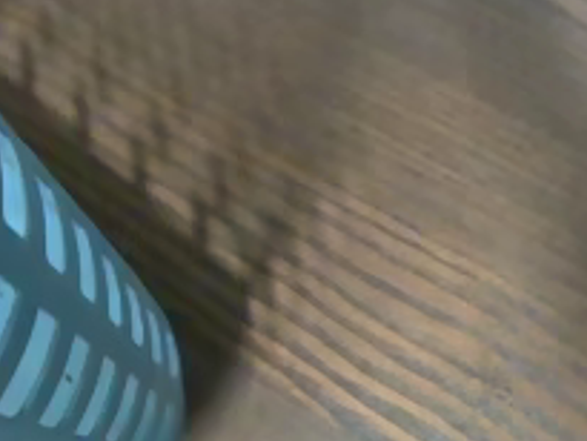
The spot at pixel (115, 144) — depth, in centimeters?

Around 41.7 centimeters.

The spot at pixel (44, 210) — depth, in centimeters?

Around 21.0 centimeters.

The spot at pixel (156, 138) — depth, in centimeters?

Around 41.4 centimeters.

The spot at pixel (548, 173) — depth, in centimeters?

Around 36.9 centimeters.

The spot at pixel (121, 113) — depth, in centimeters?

Around 42.2 centimeters.

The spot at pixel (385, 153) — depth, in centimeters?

Around 38.8 centimeters.

